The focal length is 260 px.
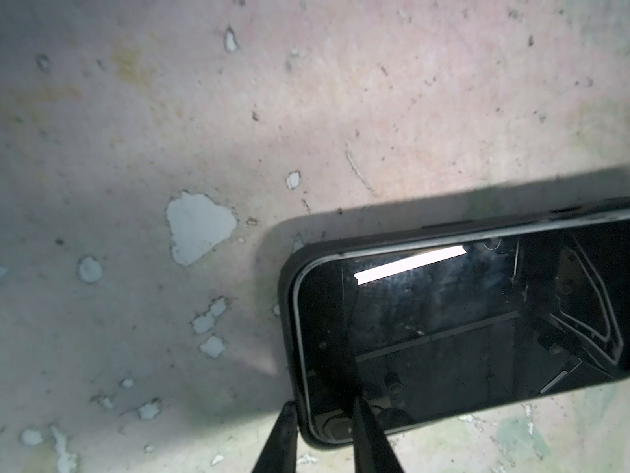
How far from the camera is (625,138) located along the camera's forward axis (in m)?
0.101

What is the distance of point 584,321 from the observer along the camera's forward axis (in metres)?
0.099

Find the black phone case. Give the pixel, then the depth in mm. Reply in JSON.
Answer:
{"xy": [287, 295], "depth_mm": 81}

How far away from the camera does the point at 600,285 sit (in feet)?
0.315

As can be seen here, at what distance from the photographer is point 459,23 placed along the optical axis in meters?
0.082

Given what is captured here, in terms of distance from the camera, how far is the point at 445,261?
0.290ft

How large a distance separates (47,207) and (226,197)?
0.044m

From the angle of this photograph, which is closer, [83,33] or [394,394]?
[83,33]

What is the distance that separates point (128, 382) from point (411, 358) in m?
0.096

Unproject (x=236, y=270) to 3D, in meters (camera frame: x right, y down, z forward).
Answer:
(-0.025, 0.010, 0.083)

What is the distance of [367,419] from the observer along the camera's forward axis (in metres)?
0.077

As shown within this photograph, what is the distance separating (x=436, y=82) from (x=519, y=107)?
3.3cm

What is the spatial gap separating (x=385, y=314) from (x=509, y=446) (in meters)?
0.112

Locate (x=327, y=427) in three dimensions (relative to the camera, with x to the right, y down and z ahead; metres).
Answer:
(0.005, 0.065, 0.092)

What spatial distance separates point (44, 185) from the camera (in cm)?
7.1

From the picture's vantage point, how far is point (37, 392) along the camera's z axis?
0.079 metres

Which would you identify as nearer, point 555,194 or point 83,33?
point 83,33
